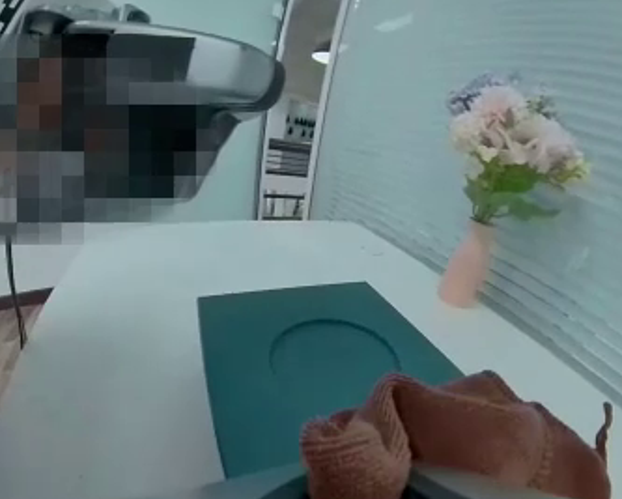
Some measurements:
**Find the distance between the box at (297, 369) and the camera. I need it in m.**
0.153

**Farther one, point (494, 200) or point (415, 492)?**
point (494, 200)

**i need the depth for point (413, 157)
I need it in m.**
0.606

**So how much further back is point (602, 344) than point (292, 406), then, in m?**
0.110

**What is the distance between point (322, 193) and the box at (297, 369), measured point to point, in m?**
0.905

**is point (322, 193) nearer to camera compared to point (471, 120)**
no

**Q: distance between point (413, 157) and point (292, 406), in m?**
0.606

**How much is the distance from point (471, 120) to point (415, 492), in m?**
0.334

